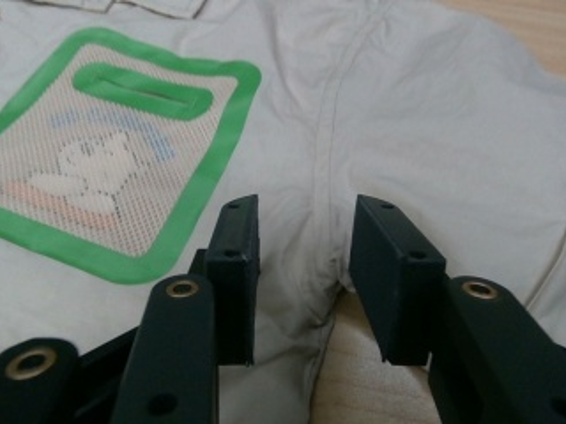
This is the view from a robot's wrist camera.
Q: Measure the point at (317,200) to the point at (550,200), straight line. [inches]
A: 3 inches
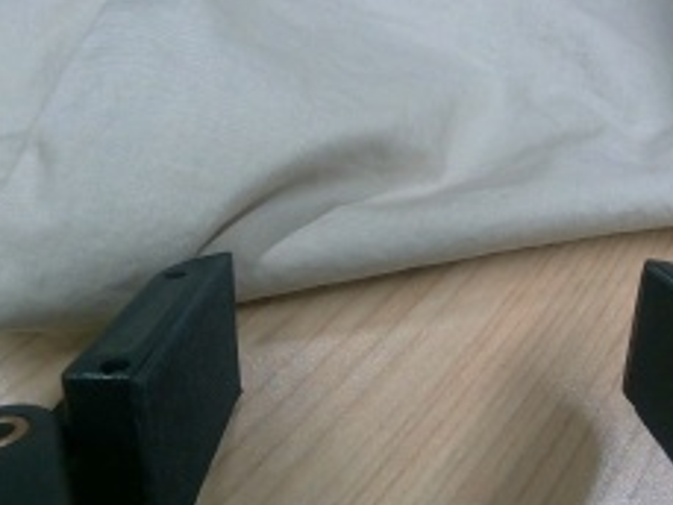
Q: Measure the point at (548,198) to the point at (556,36), straight line. [inches]
A: 2 inches
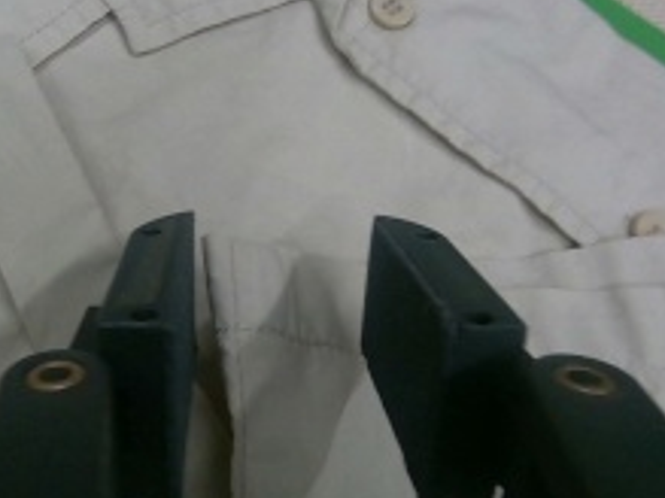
Q: Measure the point at (98,177) to the point at (490,411), straight line. [inches]
A: 3 inches
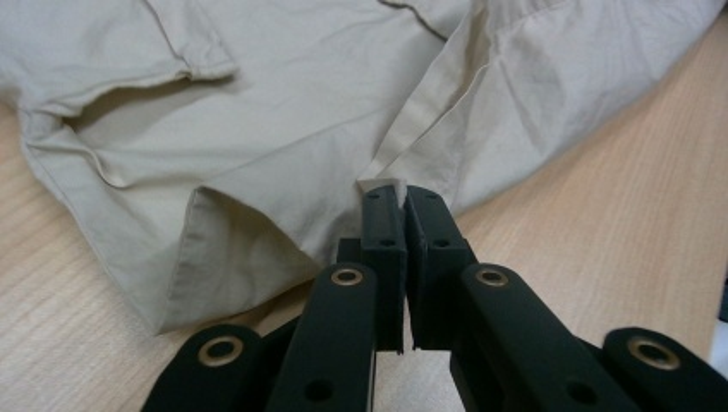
Q: Measure the point at (26,170) to the point at (497,114), straight line. [inches]
A: 7 inches
